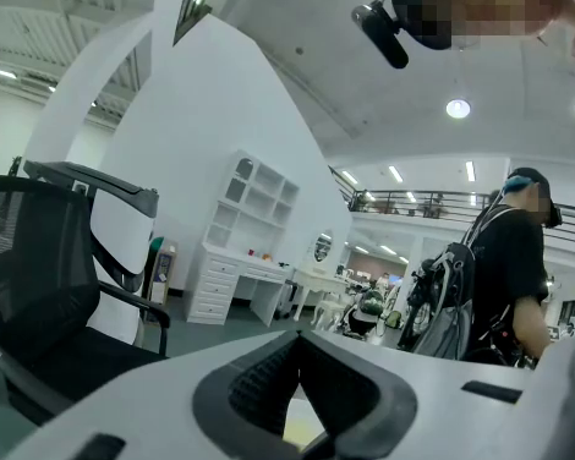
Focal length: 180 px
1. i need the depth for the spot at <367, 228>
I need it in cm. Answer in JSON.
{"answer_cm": 513.6}
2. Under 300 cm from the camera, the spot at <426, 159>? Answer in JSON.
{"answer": false}
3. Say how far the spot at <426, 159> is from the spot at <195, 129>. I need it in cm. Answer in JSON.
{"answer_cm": 652.1}
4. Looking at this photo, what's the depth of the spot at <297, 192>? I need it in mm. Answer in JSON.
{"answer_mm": 2507}
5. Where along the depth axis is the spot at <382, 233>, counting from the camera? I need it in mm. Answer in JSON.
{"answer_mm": 5066}
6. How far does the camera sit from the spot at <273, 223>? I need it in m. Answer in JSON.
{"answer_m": 2.386}
